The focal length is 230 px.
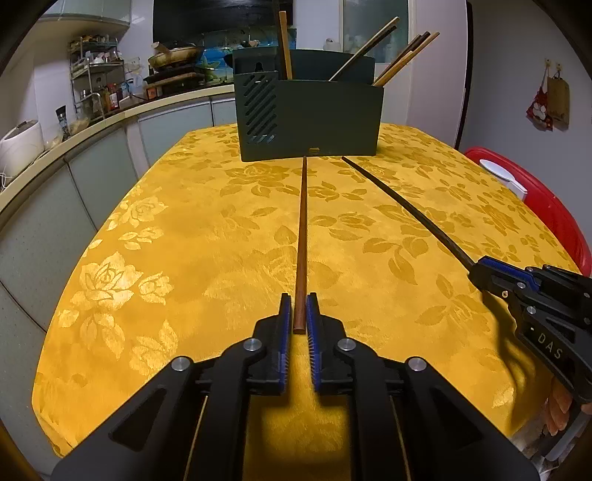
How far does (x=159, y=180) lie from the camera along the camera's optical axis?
275mm

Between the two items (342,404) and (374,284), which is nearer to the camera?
(342,404)

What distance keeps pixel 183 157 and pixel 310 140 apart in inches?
8.66

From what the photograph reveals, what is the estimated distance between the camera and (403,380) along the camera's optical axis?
0.212ft

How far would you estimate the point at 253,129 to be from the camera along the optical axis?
27.4cm

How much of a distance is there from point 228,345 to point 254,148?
262 mm

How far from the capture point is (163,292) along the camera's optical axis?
0.448 ft

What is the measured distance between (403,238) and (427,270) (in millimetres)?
38

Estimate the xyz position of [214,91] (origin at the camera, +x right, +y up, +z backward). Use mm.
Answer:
(-342, 647, -756)

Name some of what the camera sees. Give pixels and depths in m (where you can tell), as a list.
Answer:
- kitchen counter (74, 148)
- brown wooden chopstick (302, 237): 0.178 m
- yellow rose-patterned cloth (192, 237): 0.180 m
- dark green utensil holder (309, 120): 0.276 m

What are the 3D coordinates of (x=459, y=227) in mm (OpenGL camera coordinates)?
(169, 19, -191)

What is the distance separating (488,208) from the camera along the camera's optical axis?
22.3 centimetres

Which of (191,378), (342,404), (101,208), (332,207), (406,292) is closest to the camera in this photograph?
(191,378)

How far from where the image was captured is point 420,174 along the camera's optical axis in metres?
0.282

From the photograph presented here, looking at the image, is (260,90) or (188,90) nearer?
(260,90)

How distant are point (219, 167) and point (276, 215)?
6.11 inches

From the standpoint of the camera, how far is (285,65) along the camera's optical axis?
21.7 cm

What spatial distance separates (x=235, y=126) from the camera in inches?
19.23
